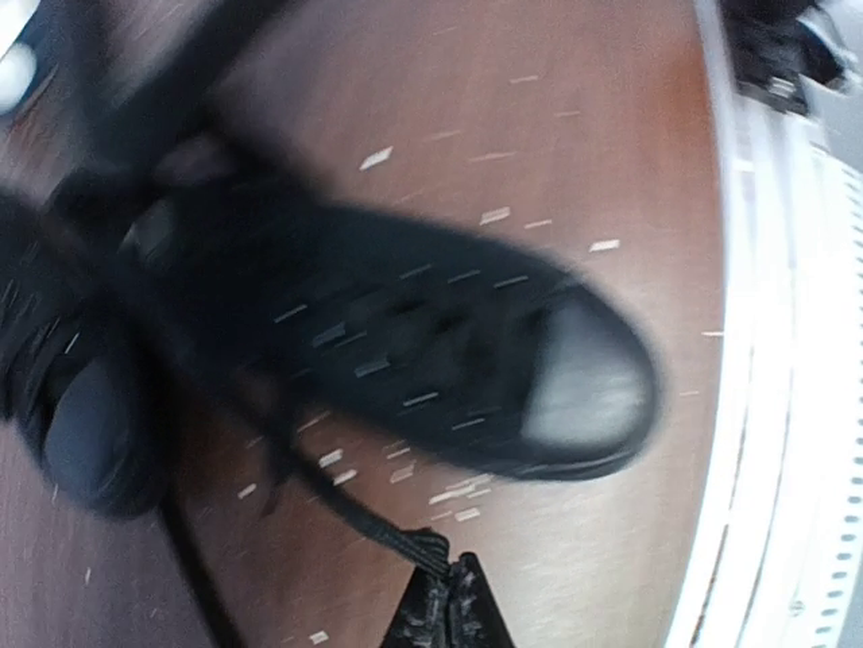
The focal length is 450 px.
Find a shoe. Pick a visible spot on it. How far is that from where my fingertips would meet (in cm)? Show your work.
Where the fingertips would meet: pixel (447, 572), depth ≈ 9.3 cm
Shoe: pixel (451, 338), depth ≈ 14.1 cm
Ahead = object depth - fingertip depth = 14.1 - 9.3 = 4.8 cm
Right of the fingertips ≈ 0.1 cm
Down from the fingertips ≈ -5.3 cm
Distance = √(ahead² + right² + down²) = √(4.8² + 0.1² + (-5.3)²) = 7.2 cm
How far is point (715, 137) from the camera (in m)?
0.215
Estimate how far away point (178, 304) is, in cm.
15.8
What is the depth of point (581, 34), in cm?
22.8
